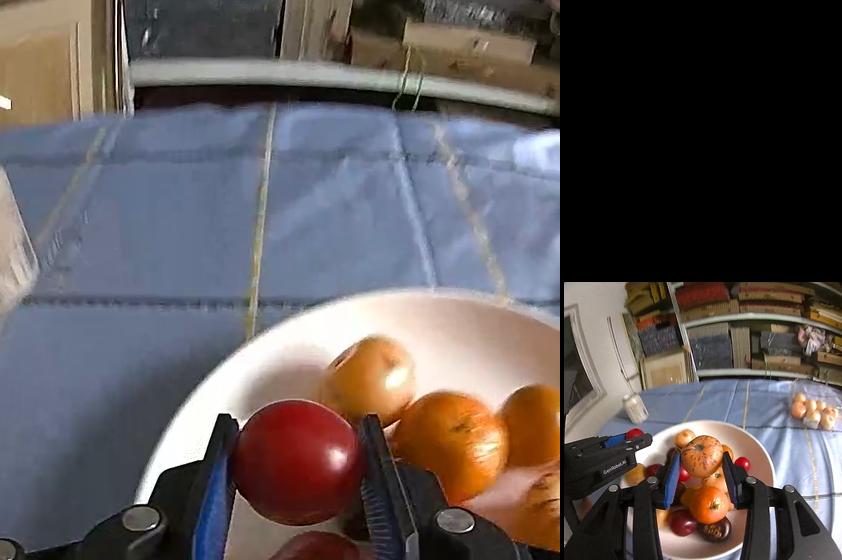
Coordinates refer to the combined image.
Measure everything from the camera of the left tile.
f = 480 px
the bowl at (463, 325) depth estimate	9 in
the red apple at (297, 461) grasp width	1 in
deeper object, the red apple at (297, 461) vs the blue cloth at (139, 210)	The blue cloth
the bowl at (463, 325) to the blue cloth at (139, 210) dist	9 in
